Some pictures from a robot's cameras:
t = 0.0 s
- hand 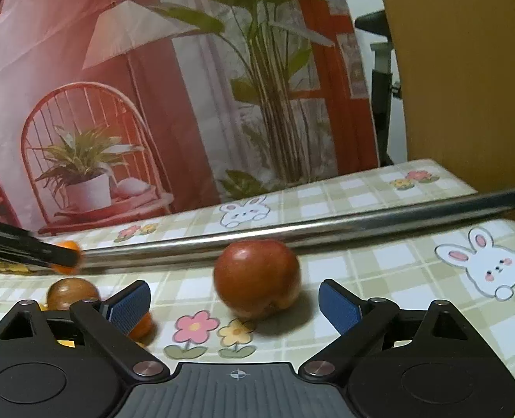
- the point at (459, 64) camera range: 12.4 in
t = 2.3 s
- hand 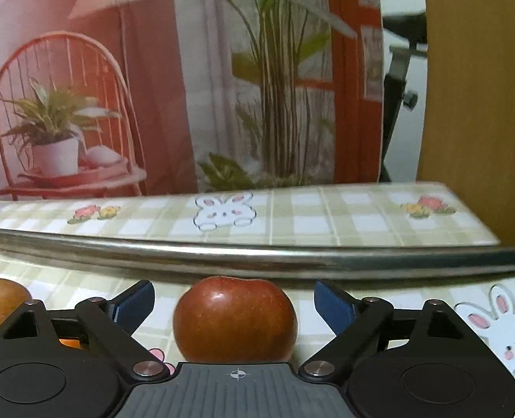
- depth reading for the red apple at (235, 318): 5.3 in
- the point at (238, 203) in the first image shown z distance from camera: 18.2 in
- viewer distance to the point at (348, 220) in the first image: 11.1 in
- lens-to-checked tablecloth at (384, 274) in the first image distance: 9.4 in
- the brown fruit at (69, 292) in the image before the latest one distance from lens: 8.8 in
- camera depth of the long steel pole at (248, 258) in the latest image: 8.9 in
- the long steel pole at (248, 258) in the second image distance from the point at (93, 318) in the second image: 6.1 in
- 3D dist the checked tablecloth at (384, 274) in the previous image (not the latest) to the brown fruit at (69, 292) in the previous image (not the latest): 11.4 in
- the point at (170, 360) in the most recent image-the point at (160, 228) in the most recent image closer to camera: the point at (170, 360) in the most recent image
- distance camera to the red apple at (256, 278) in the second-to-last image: 8.2 in
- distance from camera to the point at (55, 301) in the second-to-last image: 8.6 in
